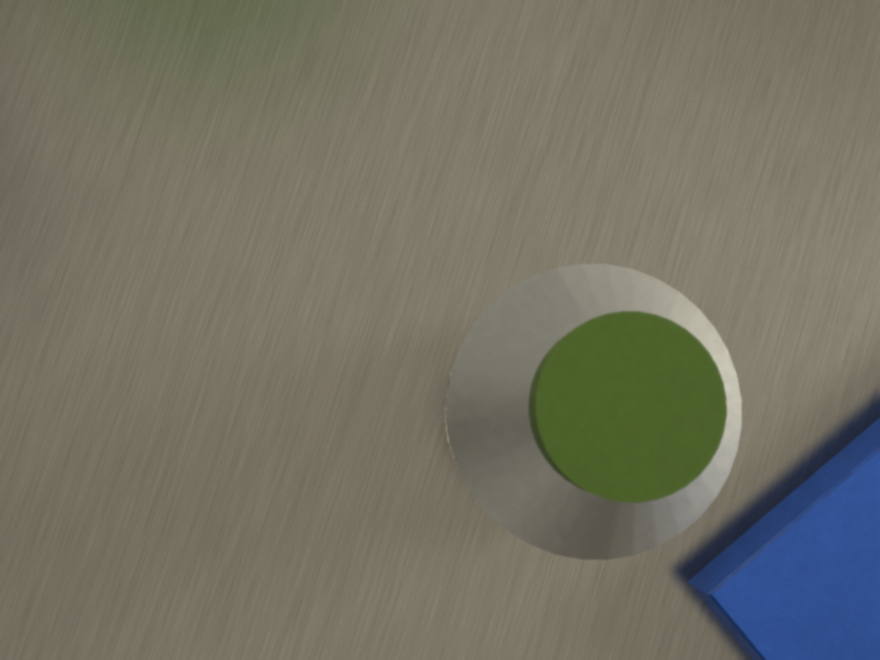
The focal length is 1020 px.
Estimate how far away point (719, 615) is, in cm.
27.3
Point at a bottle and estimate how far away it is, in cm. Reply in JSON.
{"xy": [593, 412], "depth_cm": 16.0}
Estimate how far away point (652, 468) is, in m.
0.159
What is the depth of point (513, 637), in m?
0.281
